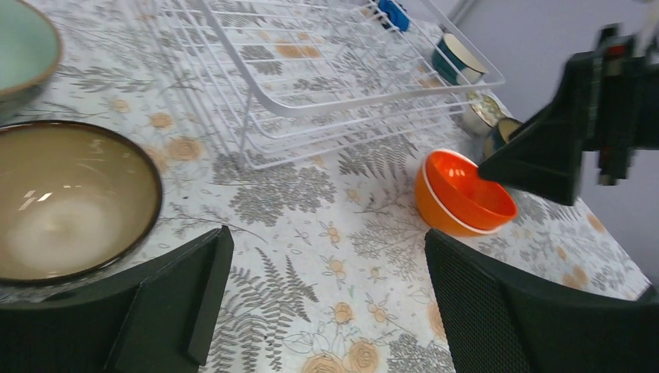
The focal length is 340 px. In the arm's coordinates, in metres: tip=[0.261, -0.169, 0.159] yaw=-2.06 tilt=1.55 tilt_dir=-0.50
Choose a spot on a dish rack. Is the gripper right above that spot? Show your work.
Dish rack: at (321, 83)
Spot straight below the gripper: (246, 324)
Gap right in the picture ≈ 0.052 m
Gap up in the picture ≈ 0.339 m
Picture right, in the arm's axes = (cos(yaw), sin(yaw)) = (cos(-2.06), sin(-2.06)) = (-0.470, -0.883)
Picture up, in the arm's axes = (-sin(yaw), cos(yaw)) = (0.883, -0.470)
Move = gap right × picture right + gap up × picture up = 0.052 × (-0.470, -0.883) + 0.339 × (0.883, -0.470) = (0.275, -0.205) m
Target = tip + move = (0.261, -0.169) + (0.275, -0.205) = (0.536, -0.374) m
Length of the move = √(0.275² + (-0.205)²) = 0.343 m
Lined up (within 0.02 m)? 0.343 ≥ 0.02, so no
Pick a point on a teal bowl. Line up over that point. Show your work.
Teal bowl: at (30, 40)
Spot straight below the gripper: (246, 324)
Gap right in the picture ≈ -0.209 m
Gap up in the picture ≈ 0.172 m
Picture right, in the arm's axes = (cos(yaw), sin(yaw)) = (cos(-2.06), sin(-2.06)) = (-0.470, -0.883)
Picture up, in the arm's axes = (-sin(yaw), cos(yaw)) = (0.883, -0.470)
Move = gap right × picture right + gap up × picture up = -0.209 × (-0.470, -0.883) + 0.172 × (0.883, -0.470) = (0.250, 0.104) m
Target = tip + move = (0.261, -0.169) + (0.250, 0.104) = (0.511, -0.065) m
Length of the move = √(0.250² + 0.104²) = 0.271 m
Already lined up (within 0.02 m)? 0.271 ≥ 0.02, so no
